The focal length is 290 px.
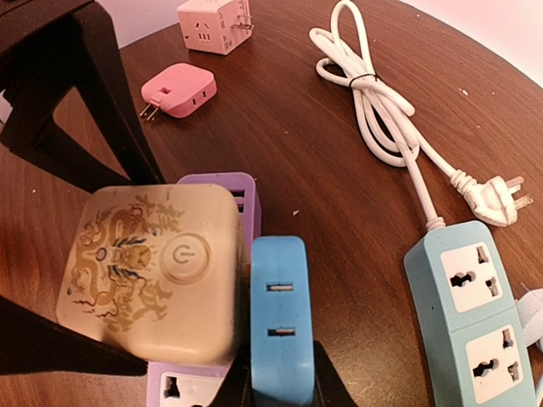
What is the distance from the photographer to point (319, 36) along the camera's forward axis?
0.249m

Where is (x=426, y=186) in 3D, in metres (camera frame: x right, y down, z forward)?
(0.110, -0.011, 0.190)

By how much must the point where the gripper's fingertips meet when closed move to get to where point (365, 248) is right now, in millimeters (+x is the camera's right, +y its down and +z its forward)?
(53, -26, 77)

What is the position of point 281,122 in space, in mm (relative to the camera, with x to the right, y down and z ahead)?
(5, -65, 230)

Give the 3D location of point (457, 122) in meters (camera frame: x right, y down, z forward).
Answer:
(0.170, -0.074, 0.225)

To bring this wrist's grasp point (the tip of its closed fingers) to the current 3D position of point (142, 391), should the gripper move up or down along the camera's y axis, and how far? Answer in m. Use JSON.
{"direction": "down", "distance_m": 0.054}

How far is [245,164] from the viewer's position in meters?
0.208

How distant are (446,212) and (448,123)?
0.324 feet

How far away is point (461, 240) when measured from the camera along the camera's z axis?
135mm

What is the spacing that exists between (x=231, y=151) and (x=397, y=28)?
310 millimetres

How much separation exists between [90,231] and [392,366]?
15.7cm

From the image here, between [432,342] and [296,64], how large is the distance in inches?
10.72

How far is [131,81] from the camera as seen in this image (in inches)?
11.27

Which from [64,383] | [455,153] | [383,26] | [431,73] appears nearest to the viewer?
[64,383]

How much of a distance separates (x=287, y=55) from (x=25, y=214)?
1.027 ft

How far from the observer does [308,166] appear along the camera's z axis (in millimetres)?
204

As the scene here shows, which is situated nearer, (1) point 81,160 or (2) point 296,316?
(2) point 296,316

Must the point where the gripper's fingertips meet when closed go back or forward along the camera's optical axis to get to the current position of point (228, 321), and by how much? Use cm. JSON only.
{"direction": "back", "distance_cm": 2.4}

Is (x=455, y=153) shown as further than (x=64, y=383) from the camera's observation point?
Yes

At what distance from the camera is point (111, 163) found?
0.221 meters

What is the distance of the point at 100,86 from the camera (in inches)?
2.75

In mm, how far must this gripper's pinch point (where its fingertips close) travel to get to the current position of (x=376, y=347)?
75

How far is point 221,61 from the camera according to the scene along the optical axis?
0.288 meters

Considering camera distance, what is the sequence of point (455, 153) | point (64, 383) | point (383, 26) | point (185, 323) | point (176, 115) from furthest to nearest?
1. point (383, 26)
2. point (176, 115)
3. point (455, 153)
4. point (64, 383)
5. point (185, 323)

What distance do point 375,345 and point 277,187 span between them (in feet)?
0.389

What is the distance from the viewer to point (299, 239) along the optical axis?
0.088 metres

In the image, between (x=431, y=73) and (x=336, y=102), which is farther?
(x=431, y=73)
